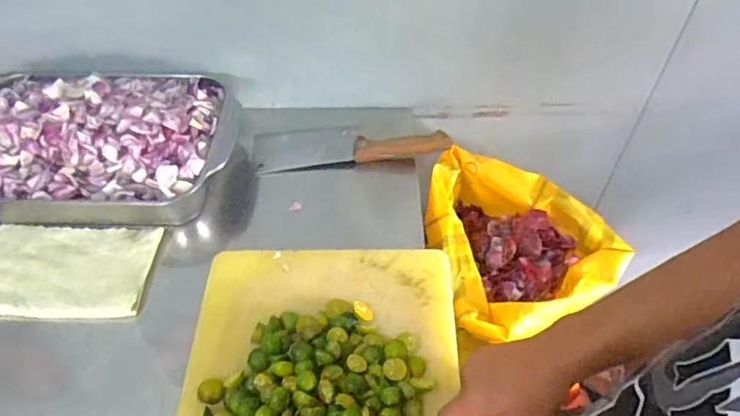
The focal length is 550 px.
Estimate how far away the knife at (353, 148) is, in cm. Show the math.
Edges: (253, 156), (450, 136)
Physical size parallel to the image plane ≈ 30.9 cm
Size in the image = √((450 - 253)² + (156 - 136)²) = 198 px
Depth = focal length × physical size / size in the image = 550 × 30.9 / 198 = 85.8 cm
